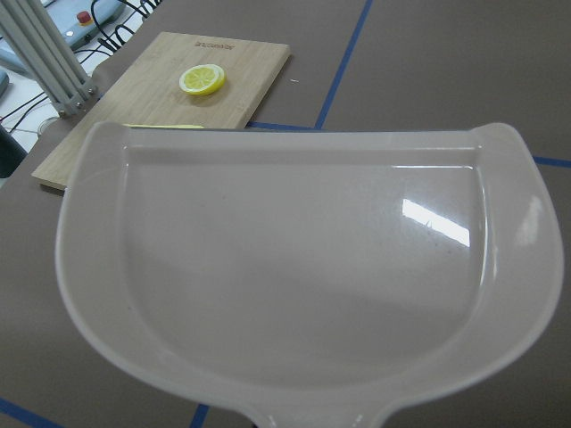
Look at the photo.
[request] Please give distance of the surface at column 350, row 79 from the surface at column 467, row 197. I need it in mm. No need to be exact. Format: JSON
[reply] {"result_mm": 297}
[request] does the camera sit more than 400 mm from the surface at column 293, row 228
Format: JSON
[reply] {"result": false}
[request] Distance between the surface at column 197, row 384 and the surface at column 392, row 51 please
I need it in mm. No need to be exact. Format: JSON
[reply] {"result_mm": 448}
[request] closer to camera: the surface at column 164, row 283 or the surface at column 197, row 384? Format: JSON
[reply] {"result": "surface at column 197, row 384"}
